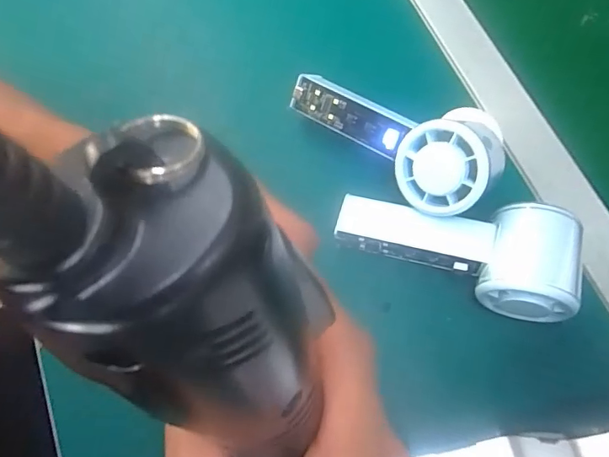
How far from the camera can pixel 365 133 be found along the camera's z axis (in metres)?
0.33

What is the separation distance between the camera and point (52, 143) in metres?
0.29

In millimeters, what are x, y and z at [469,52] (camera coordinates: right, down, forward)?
(134, -142, 383)

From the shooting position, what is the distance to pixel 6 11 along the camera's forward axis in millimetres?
923

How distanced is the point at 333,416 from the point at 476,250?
17.5cm

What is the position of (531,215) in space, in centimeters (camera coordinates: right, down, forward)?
(13.7, -0.8, 28.4)

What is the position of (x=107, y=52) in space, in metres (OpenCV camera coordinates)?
(-0.381, -0.342, 0.975)

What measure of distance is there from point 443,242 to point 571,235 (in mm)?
73

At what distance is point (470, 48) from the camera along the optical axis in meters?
0.38

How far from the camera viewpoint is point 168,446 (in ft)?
0.52

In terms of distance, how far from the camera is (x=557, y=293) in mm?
257

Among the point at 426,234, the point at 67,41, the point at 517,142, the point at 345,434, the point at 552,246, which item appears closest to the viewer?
the point at 345,434

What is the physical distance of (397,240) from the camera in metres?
0.30

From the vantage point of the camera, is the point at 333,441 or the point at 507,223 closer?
the point at 333,441

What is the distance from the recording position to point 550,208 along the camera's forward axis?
276 mm

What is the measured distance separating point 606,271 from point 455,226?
11.4 cm

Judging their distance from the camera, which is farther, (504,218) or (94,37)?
(94,37)

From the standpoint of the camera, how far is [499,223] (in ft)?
0.96

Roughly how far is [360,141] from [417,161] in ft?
0.17

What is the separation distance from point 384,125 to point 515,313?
0.485 ft

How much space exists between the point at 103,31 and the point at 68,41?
0.216ft

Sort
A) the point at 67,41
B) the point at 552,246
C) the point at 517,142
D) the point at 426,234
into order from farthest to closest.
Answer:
the point at 67,41 → the point at 517,142 → the point at 426,234 → the point at 552,246

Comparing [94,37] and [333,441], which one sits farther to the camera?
[94,37]
